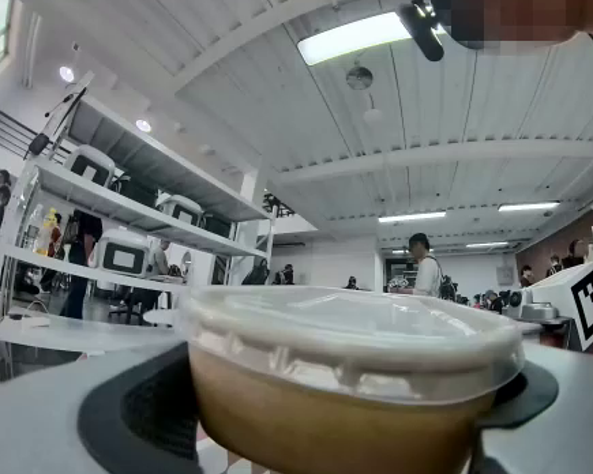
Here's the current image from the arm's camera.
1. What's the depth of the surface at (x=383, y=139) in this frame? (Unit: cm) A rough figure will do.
Approximately 240 centimeters
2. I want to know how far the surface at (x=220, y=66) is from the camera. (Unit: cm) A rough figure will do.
Approximately 172 centimeters
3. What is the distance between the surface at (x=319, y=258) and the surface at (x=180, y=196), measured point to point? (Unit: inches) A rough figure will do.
Approximately 201 inches
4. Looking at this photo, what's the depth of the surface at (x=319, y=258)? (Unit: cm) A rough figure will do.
Approximately 636 centimeters
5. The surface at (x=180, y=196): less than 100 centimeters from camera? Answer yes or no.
No
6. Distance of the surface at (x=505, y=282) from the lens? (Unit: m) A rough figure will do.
Approximately 4.57 meters
